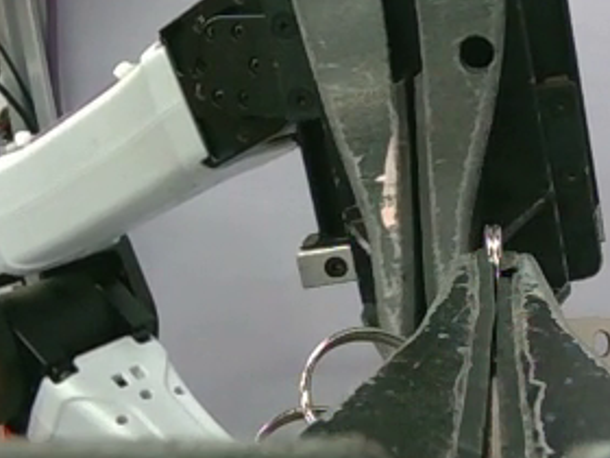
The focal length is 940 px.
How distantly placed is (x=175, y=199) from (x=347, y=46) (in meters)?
0.225

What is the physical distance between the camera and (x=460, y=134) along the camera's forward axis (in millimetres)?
188

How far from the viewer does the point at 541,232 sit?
22.0 cm

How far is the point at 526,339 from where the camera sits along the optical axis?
10.4 cm

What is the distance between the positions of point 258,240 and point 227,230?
2.4 centimetres

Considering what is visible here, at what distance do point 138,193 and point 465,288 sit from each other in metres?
0.309

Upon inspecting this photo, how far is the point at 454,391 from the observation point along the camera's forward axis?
3.57 inches

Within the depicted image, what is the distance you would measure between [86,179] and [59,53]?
32.5 centimetres

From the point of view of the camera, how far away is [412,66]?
7.91 inches

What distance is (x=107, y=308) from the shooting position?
20.29 inches

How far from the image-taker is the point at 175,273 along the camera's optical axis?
758 mm

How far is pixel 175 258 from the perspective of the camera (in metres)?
0.754

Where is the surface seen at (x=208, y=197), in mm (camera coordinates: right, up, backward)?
(-68, 25, -735)

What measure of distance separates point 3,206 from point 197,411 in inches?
5.30

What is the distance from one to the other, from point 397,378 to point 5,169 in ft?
1.325

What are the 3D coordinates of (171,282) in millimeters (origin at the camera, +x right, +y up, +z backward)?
(-97, -39, -760)

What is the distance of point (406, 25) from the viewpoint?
7.99 inches

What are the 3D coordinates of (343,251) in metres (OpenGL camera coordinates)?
(0.011, -0.006, -0.242)
